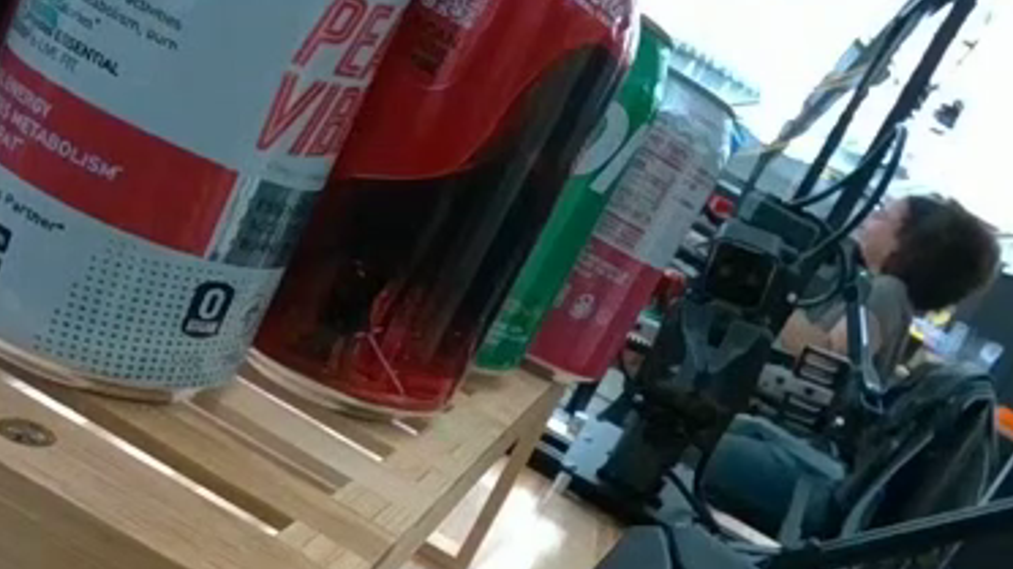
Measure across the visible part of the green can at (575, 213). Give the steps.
Real size ≈ 11.7 cm
Edge pixels: (497, 372), (665, 33)
Apparent size = √((665 - 497)² + (372 - 33)²) = 378 px
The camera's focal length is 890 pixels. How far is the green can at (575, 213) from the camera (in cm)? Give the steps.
Distance = focal length × real size / apparent size = 890 × 11.7 / 378 = 27.5 cm
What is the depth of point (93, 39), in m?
0.14
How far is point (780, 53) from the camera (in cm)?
502.7
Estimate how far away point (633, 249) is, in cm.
33.1
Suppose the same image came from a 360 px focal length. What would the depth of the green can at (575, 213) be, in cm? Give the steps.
Distance = focal length × real size / apparent size = 360 × 11.7 / 378 = 11.1 cm
